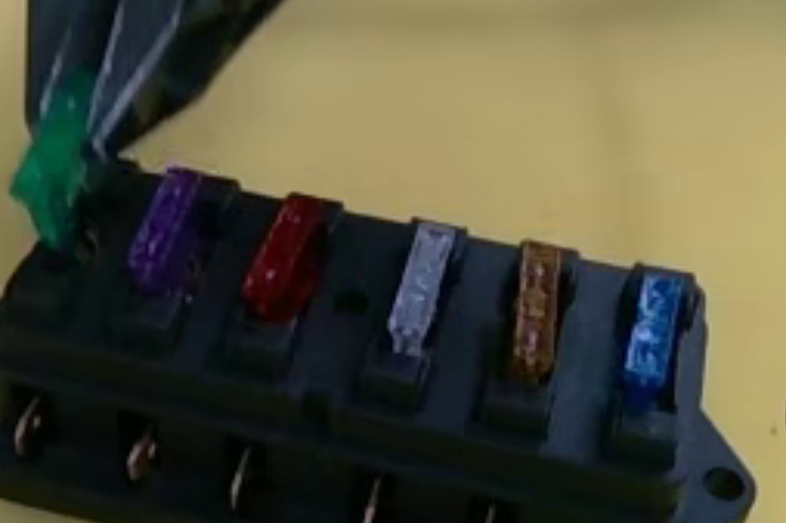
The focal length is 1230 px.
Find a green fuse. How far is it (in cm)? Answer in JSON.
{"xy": [51, 184], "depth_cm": 14.1}
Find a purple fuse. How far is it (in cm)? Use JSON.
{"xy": [165, 242], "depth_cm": 15.1}
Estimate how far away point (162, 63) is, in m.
0.143
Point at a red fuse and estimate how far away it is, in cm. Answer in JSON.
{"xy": [283, 276], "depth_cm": 15.0}
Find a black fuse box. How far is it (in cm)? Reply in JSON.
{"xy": [440, 484], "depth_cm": 14.5}
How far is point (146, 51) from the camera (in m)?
0.141
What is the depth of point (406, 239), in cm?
16.0
